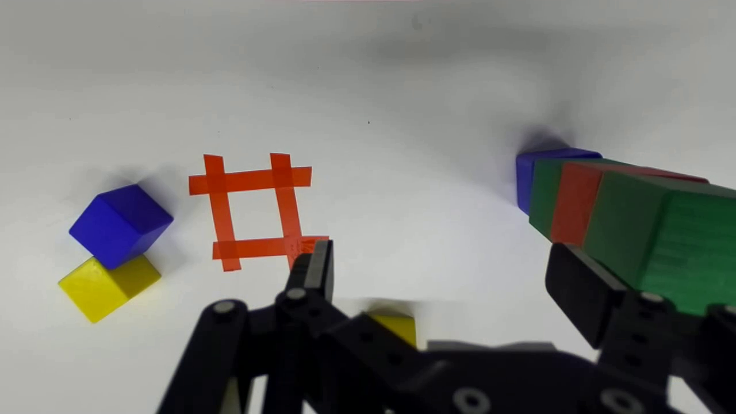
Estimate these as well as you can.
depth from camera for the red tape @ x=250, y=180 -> 0.365 m
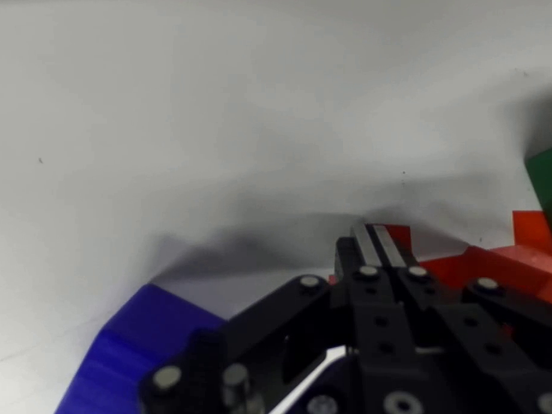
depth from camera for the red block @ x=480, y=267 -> 0.164 m
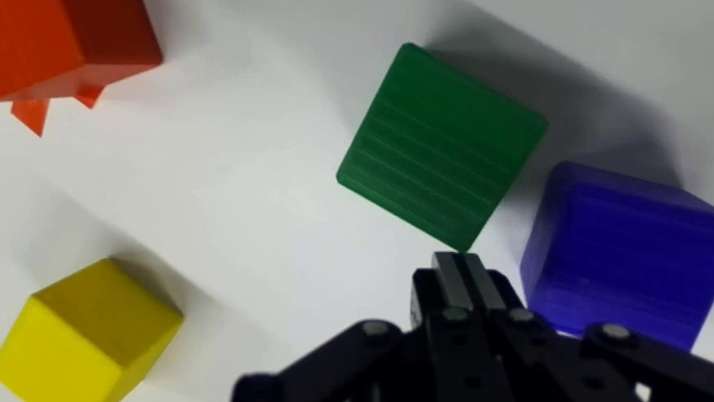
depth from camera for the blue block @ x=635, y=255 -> 0.166 m
